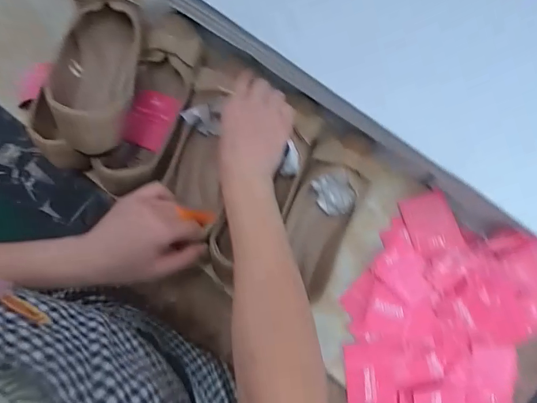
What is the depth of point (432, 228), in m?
0.481
